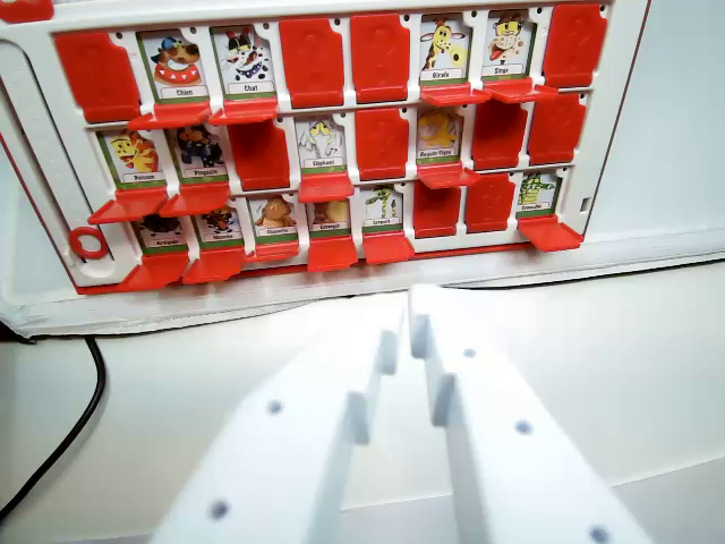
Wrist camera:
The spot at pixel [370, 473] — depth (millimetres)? Along the camera's viewing axis, the spot at pixel [370, 473] is 237 millimetres out.
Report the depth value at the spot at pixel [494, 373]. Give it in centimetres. From where the picture was taken, the spot at pixel [494, 373] is about 7.0 centimetres away.
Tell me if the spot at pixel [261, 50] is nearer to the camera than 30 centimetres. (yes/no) yes
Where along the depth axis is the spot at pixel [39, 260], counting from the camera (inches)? The camera is separated from the spot at pixel [39, 260] by 9.6 inches.
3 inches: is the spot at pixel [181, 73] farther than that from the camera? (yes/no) yes
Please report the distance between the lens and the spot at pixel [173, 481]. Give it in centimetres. The estimated depth of the spot at pixel [173, 481] from the camera is 22.7 centimetres.
